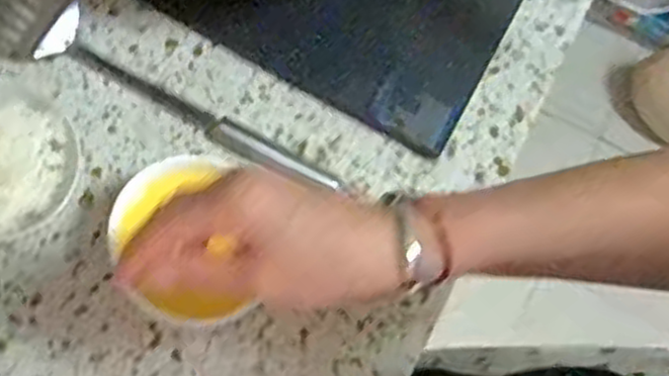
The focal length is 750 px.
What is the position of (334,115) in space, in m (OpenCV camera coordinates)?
(-0.004, -0.061, 0.653)

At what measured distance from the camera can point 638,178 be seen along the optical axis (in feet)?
1.290

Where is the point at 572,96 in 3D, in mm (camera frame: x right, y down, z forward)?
(453, -182, 1675)

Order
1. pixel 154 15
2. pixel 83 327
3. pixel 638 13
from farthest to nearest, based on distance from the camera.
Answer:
1. pixel 638 13
2. pixel 154 15
3. pixel 83 327

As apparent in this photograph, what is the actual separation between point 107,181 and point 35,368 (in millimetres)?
159

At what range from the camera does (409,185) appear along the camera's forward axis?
65.7cm

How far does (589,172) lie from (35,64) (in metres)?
0.424

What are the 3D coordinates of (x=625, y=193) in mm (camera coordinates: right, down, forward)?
(130, 3, 396)

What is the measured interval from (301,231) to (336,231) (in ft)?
0.052

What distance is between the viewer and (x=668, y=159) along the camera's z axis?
389 millimetres

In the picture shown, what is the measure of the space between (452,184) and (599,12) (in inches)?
44.39

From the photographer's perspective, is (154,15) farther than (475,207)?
Yes

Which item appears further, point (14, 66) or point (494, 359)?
point (494, 359)

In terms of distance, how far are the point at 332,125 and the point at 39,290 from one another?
0.913 ft

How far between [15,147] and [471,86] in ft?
1.270

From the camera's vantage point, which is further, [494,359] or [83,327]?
[494,359]

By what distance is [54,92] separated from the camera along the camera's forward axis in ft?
1.967

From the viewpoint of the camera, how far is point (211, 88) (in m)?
0.634

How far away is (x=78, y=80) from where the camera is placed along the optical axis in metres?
0.609

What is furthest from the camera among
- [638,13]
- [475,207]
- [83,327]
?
[638,13]

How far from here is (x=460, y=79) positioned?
0.683 m

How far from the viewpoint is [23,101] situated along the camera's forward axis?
0.543 meters

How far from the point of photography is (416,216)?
14.61 inches
